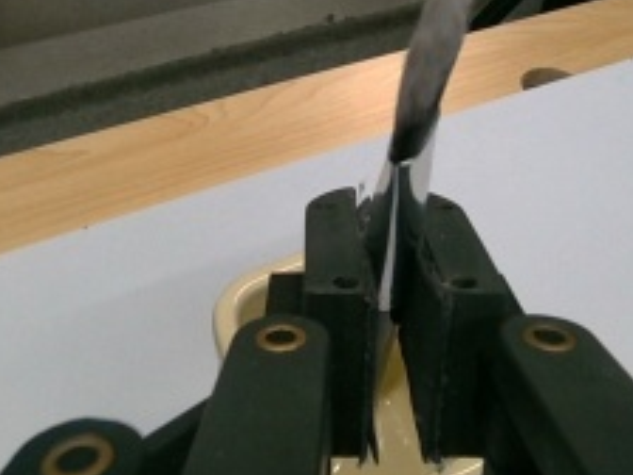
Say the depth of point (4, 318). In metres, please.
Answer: 0.296
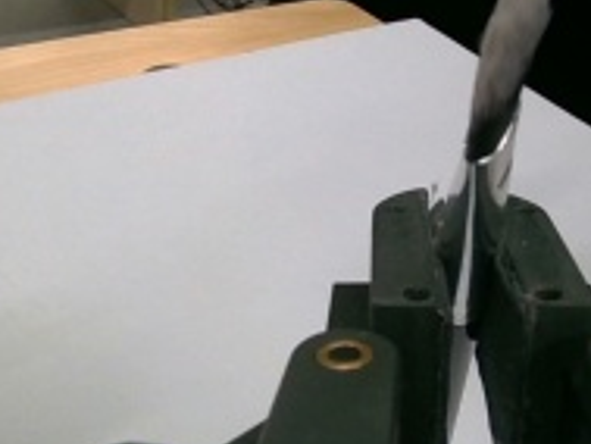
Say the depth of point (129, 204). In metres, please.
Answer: 0.375
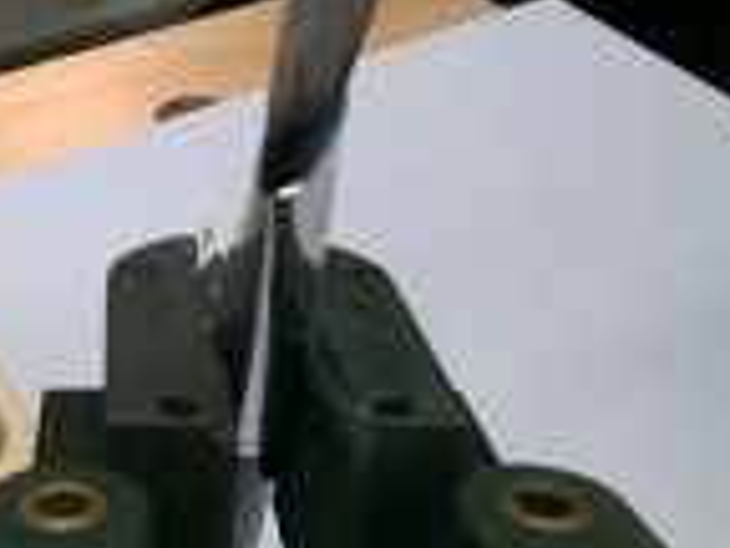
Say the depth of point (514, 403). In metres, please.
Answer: 0.425
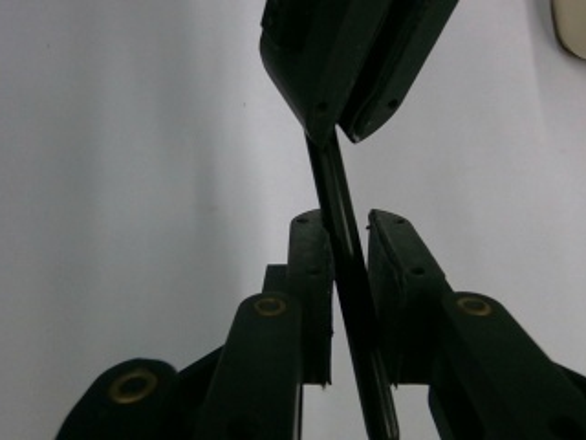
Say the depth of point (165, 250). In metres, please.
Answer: 0.145
